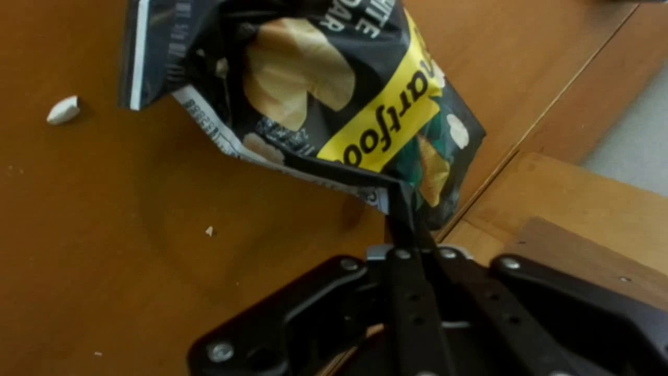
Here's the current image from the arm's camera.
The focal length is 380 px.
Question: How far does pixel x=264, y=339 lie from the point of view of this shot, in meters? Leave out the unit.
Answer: 0.089

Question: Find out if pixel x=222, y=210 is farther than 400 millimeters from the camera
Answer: No

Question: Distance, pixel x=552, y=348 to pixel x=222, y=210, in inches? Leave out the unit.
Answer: 6.0

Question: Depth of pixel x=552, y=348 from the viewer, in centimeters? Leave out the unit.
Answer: 7.7

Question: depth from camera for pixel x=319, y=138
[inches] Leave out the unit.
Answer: 4.8

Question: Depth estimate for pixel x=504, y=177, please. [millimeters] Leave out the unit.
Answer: 287

